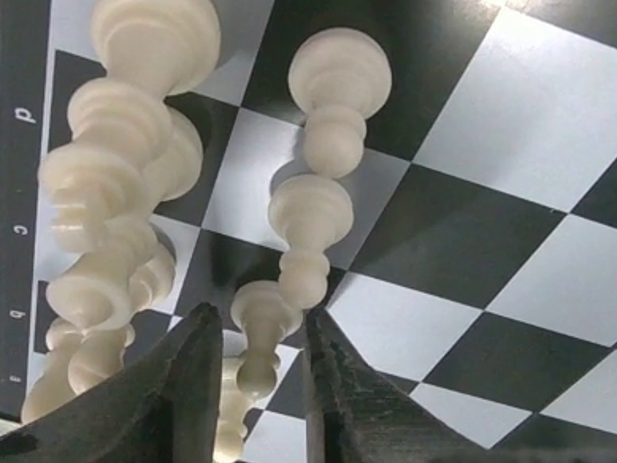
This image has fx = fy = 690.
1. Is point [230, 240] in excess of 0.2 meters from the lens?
no
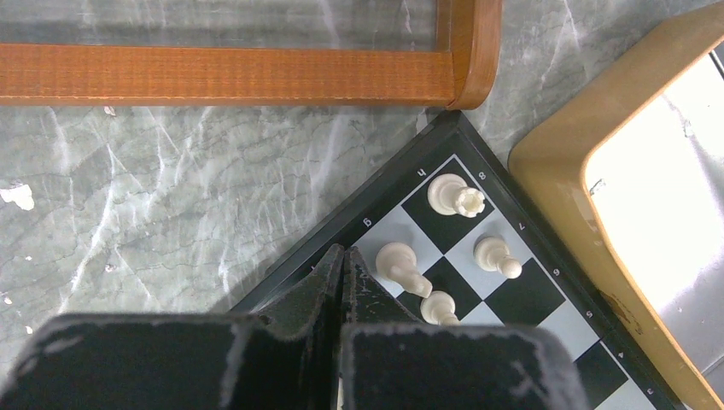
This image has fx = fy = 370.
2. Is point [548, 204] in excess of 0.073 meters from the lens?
yes
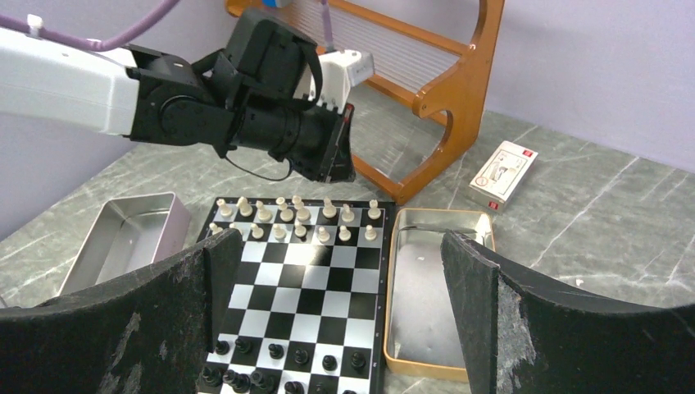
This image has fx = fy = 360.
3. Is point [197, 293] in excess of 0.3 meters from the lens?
no
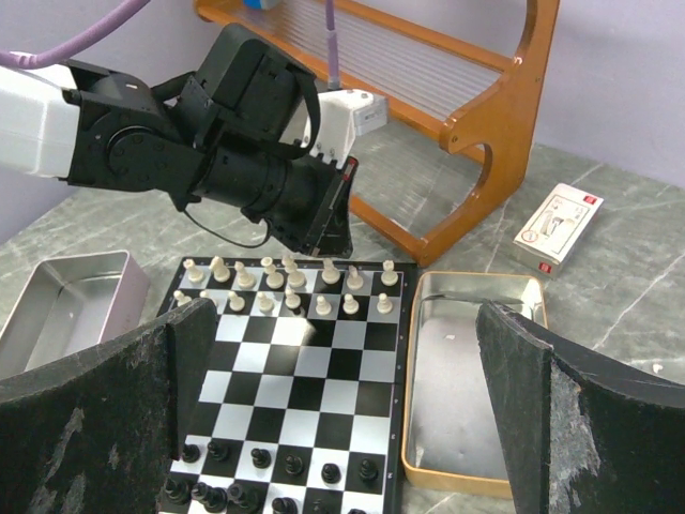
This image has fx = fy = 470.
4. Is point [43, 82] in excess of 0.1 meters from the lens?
yes
